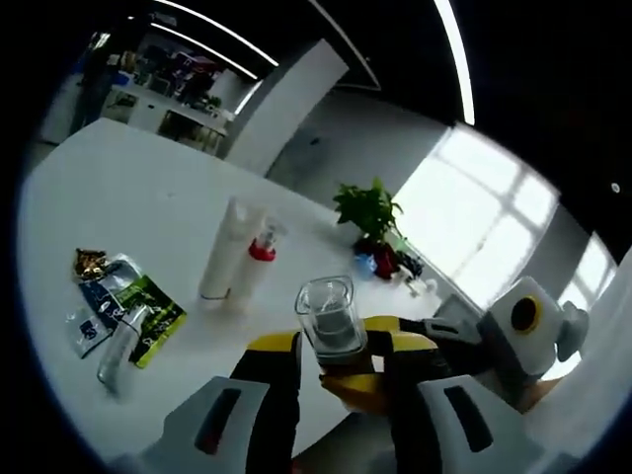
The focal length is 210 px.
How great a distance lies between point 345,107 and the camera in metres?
2.87

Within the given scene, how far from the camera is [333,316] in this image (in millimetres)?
97

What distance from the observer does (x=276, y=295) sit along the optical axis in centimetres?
41.4

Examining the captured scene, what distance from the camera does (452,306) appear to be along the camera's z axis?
121.9cm

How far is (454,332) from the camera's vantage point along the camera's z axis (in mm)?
137

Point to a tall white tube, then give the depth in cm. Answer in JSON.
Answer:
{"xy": [223, 249], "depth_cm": 22.4}

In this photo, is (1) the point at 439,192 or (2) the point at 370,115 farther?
(2) the point at 370,115

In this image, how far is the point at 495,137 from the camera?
68.01 inches

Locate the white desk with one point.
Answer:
[138,188]

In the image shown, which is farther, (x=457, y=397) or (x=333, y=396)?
(x=333, y=396)

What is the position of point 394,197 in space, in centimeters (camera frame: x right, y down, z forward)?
(69.3, -53.7, 237.7)

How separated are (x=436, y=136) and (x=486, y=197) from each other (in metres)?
0.97

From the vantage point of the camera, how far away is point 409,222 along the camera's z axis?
7.430 ft

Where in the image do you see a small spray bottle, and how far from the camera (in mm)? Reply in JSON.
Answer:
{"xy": [259, 259], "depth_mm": 266}

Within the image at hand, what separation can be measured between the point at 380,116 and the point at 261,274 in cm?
303.8

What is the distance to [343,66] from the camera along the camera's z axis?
213.3cm

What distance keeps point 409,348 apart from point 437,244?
226.7cm

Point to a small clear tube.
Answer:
(120, 346)

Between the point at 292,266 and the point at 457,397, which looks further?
the point at 292,266

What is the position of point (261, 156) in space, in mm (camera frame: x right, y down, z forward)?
(-1027, -1191, 2564)

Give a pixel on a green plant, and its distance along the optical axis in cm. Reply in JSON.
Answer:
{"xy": [370, 212], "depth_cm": 94.7}

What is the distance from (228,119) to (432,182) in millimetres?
4507
